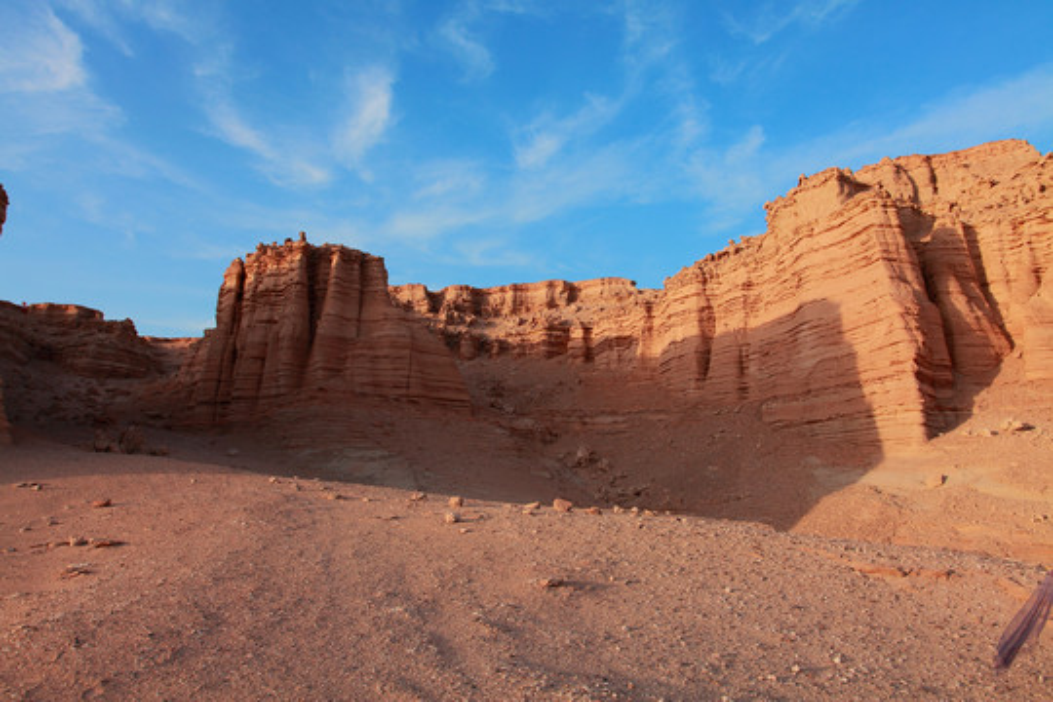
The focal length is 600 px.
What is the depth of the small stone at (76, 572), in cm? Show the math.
Edges: (61, 574), (91, 568)
Actual span ≈ 32.7 cm
Span in pixels = sqrt((91 - 61)^2 + (574 - 568)^2) = 31 px
Depth = focal length * actual span / span in pixels = 600 * 32.7 / 31 = 632.9 cm
